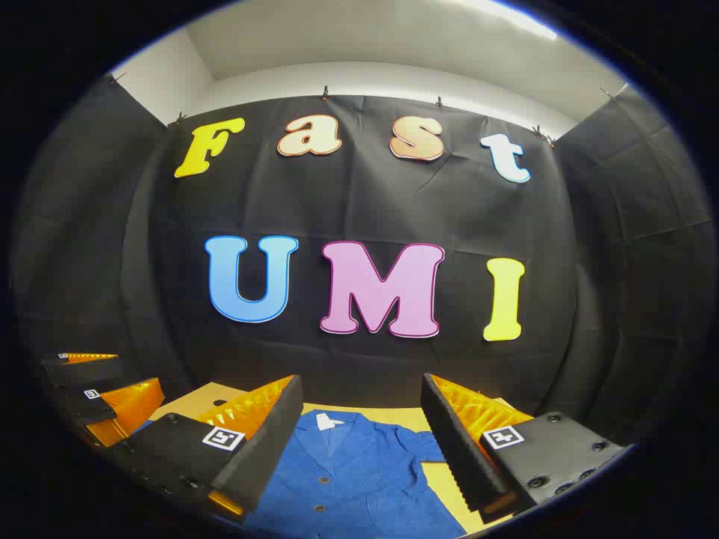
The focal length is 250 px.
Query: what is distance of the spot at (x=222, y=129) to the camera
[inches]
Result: 30.0 in
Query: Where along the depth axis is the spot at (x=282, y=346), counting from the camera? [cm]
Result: 72.0 cm
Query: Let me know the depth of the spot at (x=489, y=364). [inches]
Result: 26.7 in
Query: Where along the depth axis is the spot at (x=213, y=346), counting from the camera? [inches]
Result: 27.7 in
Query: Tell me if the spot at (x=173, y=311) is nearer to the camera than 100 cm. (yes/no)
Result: yes
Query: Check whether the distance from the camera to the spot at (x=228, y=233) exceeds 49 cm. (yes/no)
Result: yes
